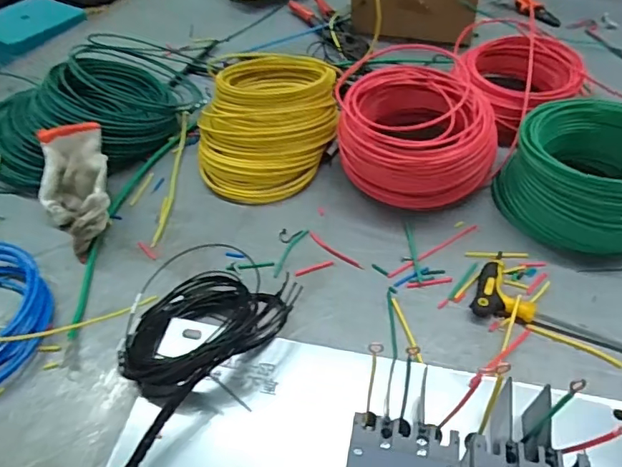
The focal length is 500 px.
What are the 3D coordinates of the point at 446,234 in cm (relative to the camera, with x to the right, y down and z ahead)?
(15.7, 0.1, 58.1)

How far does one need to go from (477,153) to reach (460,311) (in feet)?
0.61

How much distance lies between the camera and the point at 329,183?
0.65 meters

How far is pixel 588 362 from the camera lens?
467 mm

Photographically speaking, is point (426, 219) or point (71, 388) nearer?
point (71, 388)

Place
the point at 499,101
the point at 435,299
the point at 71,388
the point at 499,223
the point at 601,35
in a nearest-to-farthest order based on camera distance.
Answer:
the point at 71,388
the point at 435,299
the point at 499,223
the point at 499,101
the point at 601,35

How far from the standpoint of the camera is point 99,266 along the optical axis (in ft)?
1.85

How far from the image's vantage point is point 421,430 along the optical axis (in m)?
0.36

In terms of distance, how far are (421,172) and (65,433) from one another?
0.43 m

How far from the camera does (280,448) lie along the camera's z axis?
1.583ft

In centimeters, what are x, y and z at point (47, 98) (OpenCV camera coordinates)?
(-35.1, -18.0, 67.2)

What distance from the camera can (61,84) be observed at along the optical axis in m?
0.68

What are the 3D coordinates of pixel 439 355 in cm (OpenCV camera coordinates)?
(12.3, 11.7, 47.9)

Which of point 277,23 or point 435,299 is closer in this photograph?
point 435,299

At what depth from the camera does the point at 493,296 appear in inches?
19.44

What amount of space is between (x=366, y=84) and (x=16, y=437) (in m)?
0.51

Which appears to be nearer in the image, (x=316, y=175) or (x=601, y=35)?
(x=316, y=175)

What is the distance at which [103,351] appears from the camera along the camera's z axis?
49.2 cm

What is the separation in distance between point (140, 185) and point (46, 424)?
1.045 feet

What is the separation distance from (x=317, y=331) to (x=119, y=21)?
0.79 meters

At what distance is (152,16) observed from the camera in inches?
39.55

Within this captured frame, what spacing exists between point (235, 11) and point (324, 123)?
0.54 m

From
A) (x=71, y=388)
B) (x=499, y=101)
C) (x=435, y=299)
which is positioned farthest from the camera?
(x=499, y=101)
